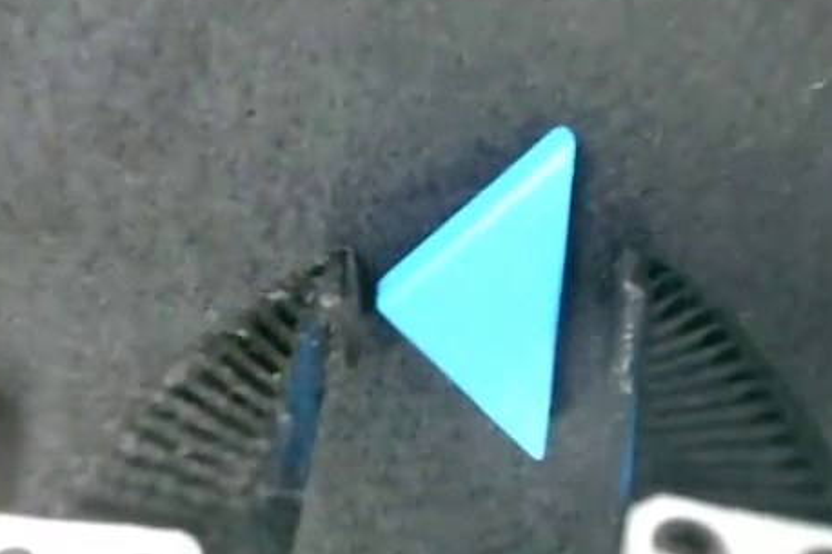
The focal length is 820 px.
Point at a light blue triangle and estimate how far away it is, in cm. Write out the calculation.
Location: (475, 295)
Edges: (383, 276), (560, 294)
Size in pixels = √((560 - 383)² + (294 - 276)²) = 178 px
Real size ≈ 2.4 cm
Distance from the camera = focal length × real size / size in pixels = 820 × 2.4 / 178 = 11.1 cm
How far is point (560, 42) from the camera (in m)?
0.11
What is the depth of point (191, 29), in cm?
10.3
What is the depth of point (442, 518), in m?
0.13
